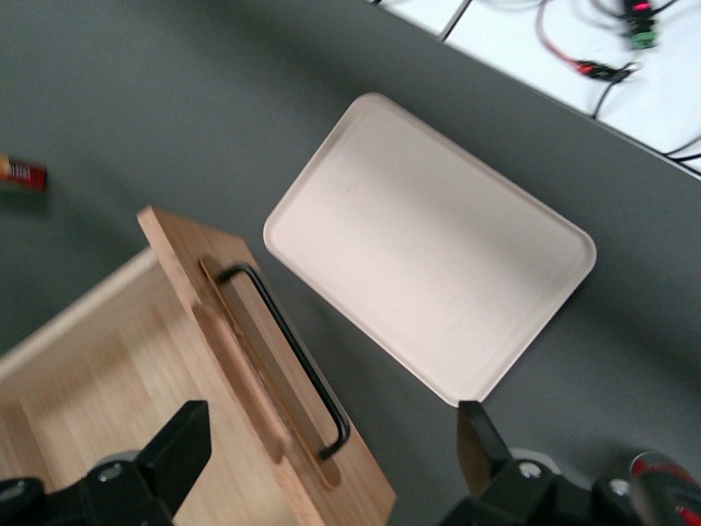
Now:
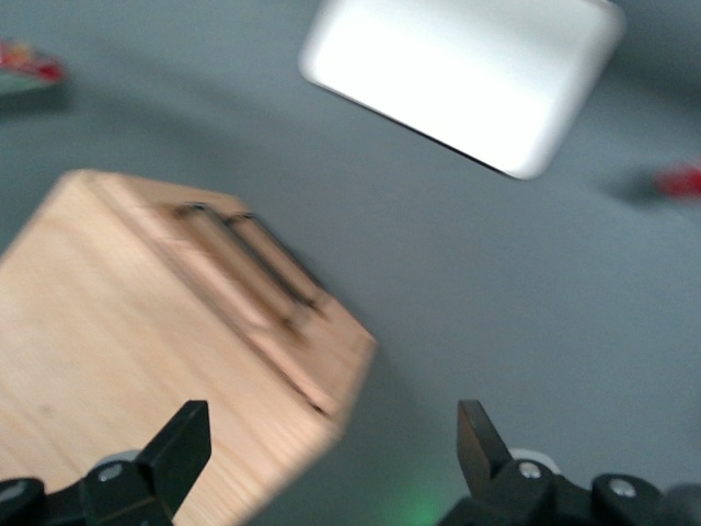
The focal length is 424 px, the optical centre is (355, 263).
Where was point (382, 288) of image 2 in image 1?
hidden
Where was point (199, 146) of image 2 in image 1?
hidden
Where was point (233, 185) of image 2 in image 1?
hidden
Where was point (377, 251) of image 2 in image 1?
hidden
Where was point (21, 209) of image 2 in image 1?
out of view
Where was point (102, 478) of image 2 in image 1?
on the gripper
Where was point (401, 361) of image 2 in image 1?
out of view
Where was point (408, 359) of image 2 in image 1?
out of view
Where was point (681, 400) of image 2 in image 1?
out of view
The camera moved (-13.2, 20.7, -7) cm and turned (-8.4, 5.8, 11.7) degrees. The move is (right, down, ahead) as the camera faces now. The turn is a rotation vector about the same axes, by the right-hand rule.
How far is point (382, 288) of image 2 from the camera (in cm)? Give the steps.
Same point in image 1: hidden, so can't triangulate
Estimated depth ≈ 67.8 cm
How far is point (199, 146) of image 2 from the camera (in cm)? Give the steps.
Same point in image 1: hidden, so can't triangulate
Estimated depth ≈ 69.9 cm
